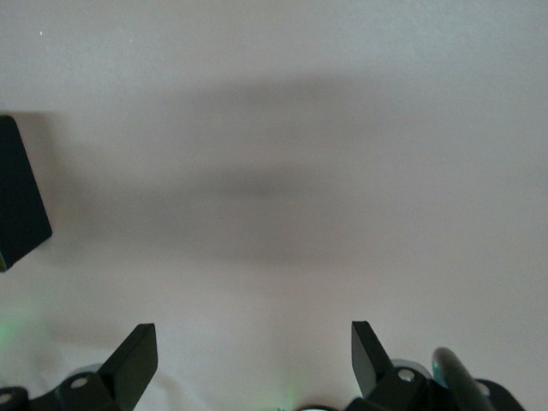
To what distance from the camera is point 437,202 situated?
0.428 metres

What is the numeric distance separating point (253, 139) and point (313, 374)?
441 mm

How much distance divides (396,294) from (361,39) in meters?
0.356

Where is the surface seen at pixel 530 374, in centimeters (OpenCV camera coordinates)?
(38.7, 25.5, 50.0)

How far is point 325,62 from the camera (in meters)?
0.392

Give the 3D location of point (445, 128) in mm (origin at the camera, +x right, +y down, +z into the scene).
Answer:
(201, -93, 391)

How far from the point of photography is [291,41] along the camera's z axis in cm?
39.1

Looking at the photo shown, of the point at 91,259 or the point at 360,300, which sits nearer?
the point at 360,300

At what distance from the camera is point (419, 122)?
1.293 ft

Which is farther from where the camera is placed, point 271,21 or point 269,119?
point 269,119

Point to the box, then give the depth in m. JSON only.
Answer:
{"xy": [18, 201], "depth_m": 0.536}

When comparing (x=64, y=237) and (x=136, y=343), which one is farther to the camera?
(x=64, y=237)

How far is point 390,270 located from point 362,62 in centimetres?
28.7

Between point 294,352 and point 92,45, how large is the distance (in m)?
0.578

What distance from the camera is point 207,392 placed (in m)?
0.701

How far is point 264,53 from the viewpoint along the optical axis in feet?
1.323

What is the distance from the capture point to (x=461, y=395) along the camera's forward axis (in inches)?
3.76

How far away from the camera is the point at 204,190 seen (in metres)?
0.500
